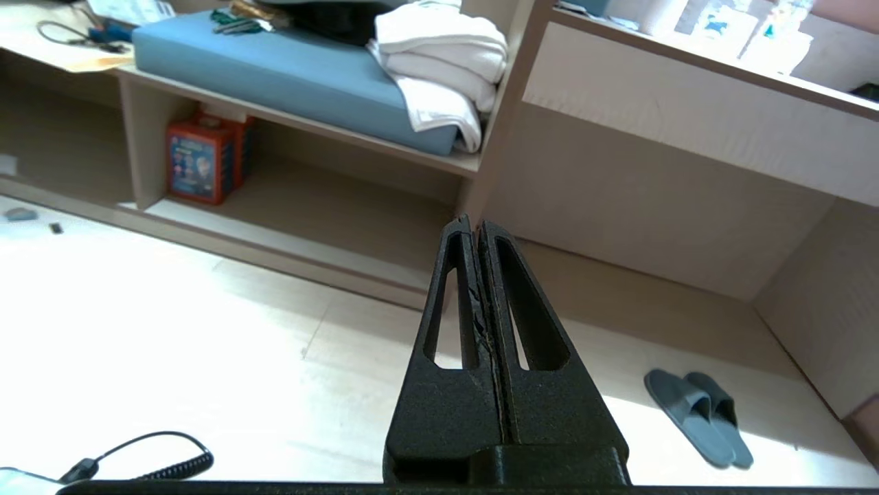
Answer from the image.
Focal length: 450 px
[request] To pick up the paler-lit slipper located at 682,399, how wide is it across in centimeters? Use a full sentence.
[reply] In reality, the paler-lit slipper located at 682,399 is 10.7 centimeters wide.
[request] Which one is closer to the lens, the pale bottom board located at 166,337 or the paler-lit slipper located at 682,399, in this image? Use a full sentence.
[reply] From the camera's viewpoint, the closer of the pale bottom board located at 166,337 and the paler-lit slipper located at 682,399 is the pale bottom board.
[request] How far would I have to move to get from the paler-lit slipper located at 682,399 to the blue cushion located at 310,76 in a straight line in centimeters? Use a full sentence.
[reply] The 3D distance between the paler-lit slipper located at 682,399 and the blue cushion located at 310,76 comes to 115.9 centimeters.
